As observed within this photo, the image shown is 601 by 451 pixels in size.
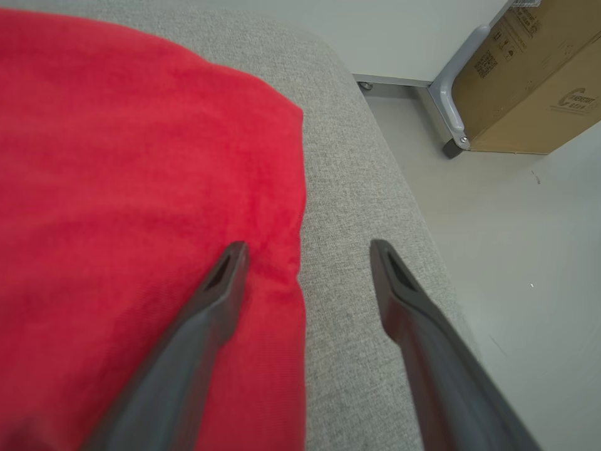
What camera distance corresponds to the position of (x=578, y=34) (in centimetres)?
51.1

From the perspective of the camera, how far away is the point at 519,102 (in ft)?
2.077

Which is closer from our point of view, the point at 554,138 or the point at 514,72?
the point at 514,72

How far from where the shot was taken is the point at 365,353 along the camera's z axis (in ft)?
0.448

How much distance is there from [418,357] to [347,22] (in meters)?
0.653

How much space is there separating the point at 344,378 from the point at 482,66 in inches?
32.11

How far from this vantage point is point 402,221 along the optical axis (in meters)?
0.178

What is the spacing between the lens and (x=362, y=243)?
160 mm

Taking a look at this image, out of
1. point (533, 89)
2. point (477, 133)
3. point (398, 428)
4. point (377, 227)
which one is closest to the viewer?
point (398, 428)

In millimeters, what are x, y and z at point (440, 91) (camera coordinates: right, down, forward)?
(345, -331, 757)

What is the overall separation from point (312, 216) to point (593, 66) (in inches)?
29.02

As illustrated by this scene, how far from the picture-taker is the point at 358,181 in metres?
0.179

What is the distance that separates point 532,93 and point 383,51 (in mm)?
311

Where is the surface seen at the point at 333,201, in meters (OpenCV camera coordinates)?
(0.017, -0.013, 0.164)

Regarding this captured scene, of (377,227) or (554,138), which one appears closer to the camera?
(377,227)

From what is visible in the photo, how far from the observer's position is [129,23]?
0.167 metres

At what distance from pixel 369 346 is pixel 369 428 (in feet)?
0.105

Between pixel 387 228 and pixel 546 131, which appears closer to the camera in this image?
pixel 387 228

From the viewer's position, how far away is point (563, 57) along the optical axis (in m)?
0.540

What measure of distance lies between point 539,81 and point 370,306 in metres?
0.690

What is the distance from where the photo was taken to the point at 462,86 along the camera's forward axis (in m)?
0.751

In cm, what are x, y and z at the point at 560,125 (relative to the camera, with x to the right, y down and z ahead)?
(63.8, -24.5, 74.4)

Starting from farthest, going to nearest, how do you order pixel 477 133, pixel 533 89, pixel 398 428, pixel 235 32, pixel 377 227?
pixel 477 133 → pixel 533 89 → pixel 235 32 → pixel 377 227 → pixel 398 428
